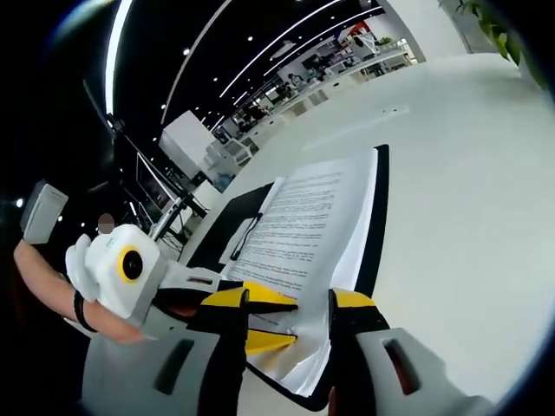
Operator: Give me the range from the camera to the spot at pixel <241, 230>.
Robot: 35.4 cm.
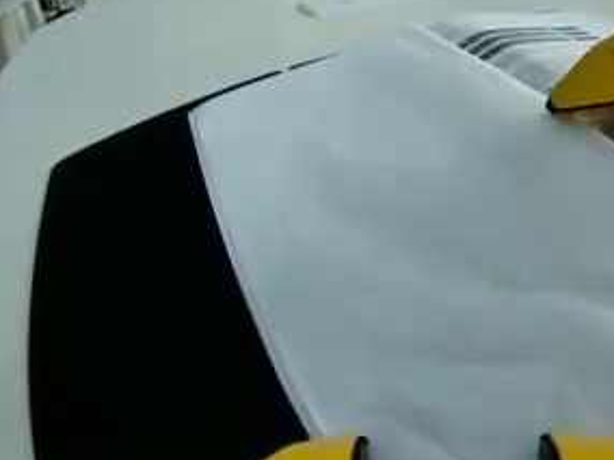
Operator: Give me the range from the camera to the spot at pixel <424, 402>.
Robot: 12.8 cm.
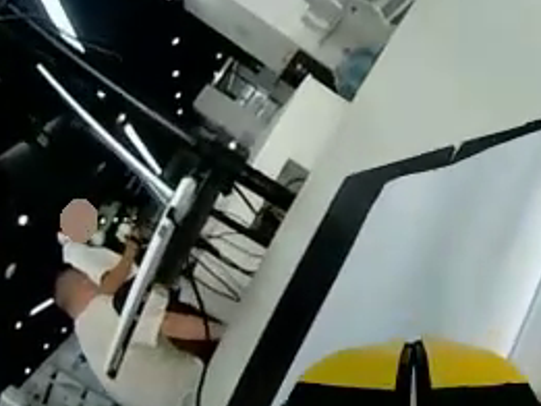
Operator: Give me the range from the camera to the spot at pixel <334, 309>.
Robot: 24.4 cm.
